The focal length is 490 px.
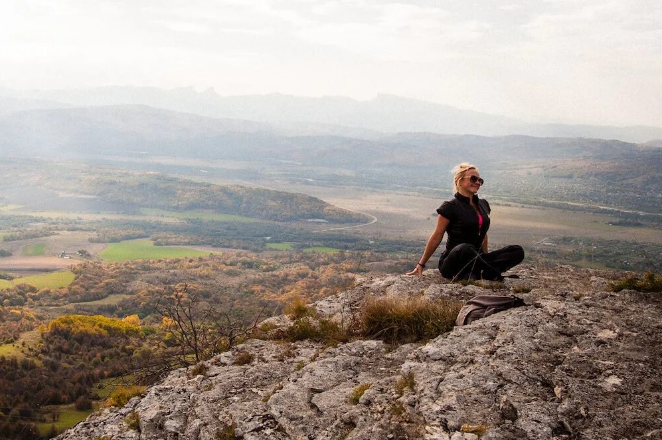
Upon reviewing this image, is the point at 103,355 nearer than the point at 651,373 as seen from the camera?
No

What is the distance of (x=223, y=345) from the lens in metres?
8.99

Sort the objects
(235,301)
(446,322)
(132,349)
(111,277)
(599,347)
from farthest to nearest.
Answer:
(111,277) → (235,301) → (132,349) → (446,322) → (599,347)

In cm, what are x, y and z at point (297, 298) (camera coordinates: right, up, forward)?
(-76, -167, 1057)

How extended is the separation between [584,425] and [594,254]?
6822cm

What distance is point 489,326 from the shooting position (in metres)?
6.99

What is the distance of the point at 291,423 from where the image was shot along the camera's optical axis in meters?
5.98

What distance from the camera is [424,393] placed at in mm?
5663

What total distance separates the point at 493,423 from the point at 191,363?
5580mm

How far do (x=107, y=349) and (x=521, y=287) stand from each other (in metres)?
34.4

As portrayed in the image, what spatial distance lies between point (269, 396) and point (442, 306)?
10.1ft

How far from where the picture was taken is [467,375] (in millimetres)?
5791

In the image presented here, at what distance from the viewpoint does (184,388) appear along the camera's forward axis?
24.1 ft

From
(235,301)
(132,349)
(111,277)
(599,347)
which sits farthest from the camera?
(111,277)

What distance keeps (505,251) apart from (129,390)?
7.14 meters

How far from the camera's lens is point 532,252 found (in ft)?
215

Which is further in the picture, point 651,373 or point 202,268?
point 202,268

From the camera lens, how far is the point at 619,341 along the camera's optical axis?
6064 mm

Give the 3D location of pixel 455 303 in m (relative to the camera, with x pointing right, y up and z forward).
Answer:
(1.93, -1.33, 8.21)

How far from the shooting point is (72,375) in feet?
99.3

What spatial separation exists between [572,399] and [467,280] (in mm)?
4228

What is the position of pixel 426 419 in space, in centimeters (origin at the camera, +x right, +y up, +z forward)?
(94, -204, 526)

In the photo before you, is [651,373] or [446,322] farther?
[446,322]
